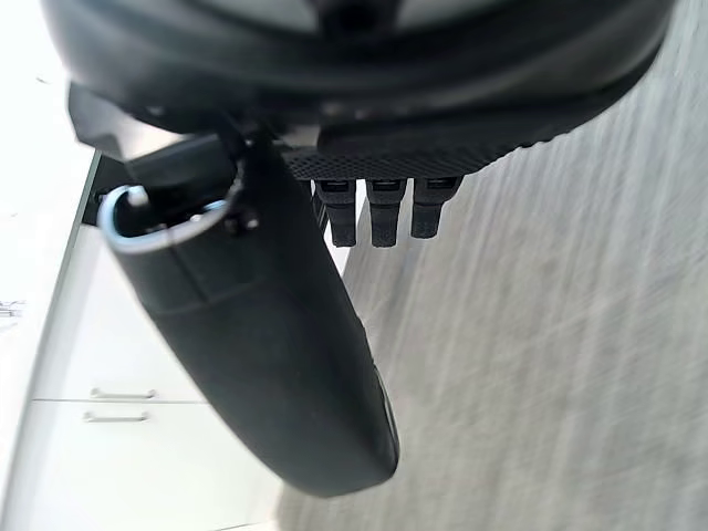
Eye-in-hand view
<question>Tell me how far into the scene point [528, 321] sits, measured from the camera. (Unit: m) A rough figure will do. Tell me briefly.</question>
<answer>Roughly 0.66 m from the viewpoint.</answer>
<question>Tell me how far into the scene point [360, 335] sits, measured from the camera. (Unit: m) A rough figure will do. Tell me briefly.</question>
<answer>Roughly 0.07 m from the viewpoint.</answer>
<question>Tell me how far into the scene point [542, 354] sits, measured from the camera. (Unit: m) A rough figure will do. Tell me briefly.</question>
<answer>Roughly 0.62 m from the viewpoint.</answer>
<question>Tell me how far into the scene point [528, 263] sits, measured from the camera. (Unit: m) A rough figure will do. Tell me briefly.</question>
<answer>Roughly 0.69 m from the viewpoint.</answer>
<question>Tell me how far into the scene point [505, 451] sits, measured from the camera. (Unit: m) A rough figure will do. Tell me briefly.</question>
<answer>Roughly 0.63 m from the viewpoint.</answer>
<question>Tell me how far into the scene point [25, 490] sits, measured from the camera. (Unit: m) A rough figure will do. Tell me briefly.</question>
<answer>Roughly 0.72 m from the viewpoint.</answer>
